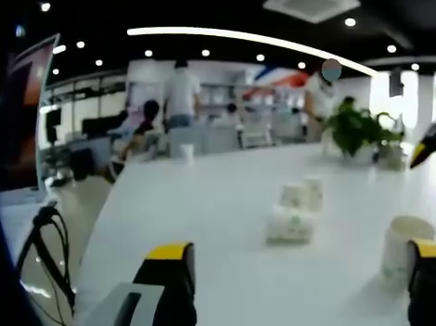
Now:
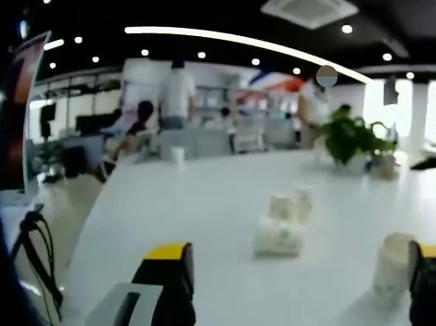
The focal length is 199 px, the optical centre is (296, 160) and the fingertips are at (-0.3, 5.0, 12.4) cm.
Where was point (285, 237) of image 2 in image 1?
[296, 224]
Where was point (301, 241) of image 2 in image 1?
[312, 228]
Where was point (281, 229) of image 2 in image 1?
[292, 216]
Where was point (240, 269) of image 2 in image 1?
[251, 256]
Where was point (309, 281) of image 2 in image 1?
[319, 265]
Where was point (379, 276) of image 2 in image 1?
[388, 259]
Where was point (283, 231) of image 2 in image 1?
[294, 219]
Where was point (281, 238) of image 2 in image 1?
[292, 225]
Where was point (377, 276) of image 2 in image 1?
[385, 259]
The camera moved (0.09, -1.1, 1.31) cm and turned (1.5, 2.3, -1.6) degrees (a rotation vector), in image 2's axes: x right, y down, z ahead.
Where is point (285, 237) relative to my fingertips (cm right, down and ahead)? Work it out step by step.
Match in image 1: (296, 224)
Lens distortion: small
Corrected for the turn = (296, 224) rotated by (-1.5, -2.3, 1.6) degrees = (286, 230)
Disparity in y = 230 - 237 = -7 px, too small to triangulate
Estimated depth: about 32.1 cm
Right of the camera: about -2.0 cm
Down from the camera: about 13.3 cm
From the fingertips = (right, down, depth) - fingertips = (-2.0, 13.3, 32.1) - (-0.3, 5.0, 12.4) = (-1.7, 8.3, 19.7) cm
If I closed now, would that point be between the fingertips? no
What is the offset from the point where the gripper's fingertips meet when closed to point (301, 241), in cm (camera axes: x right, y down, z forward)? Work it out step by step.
Match in image 1: (312, 228)
Lens distortion: small
Corrected for the turn = (312, 228) rotated by (-1.5, -2.3, 1.6) degrees = (302, 234)
Disparity in y = 234 - 241 = -7 px, too small to triangulate
Estimated depth: about 32.8 cm
Right of the camera: about 0.9 cm
Down from the camera: about 14.3 cm
From the fingertips = (right, down, depth) - fingertips = (0.9, 14.3, 32.8) - (-0.3, 5.0, 12.4) = (1.2, 9.3, 20.4) cm
If I closed now, would that point be between the fingertips? no
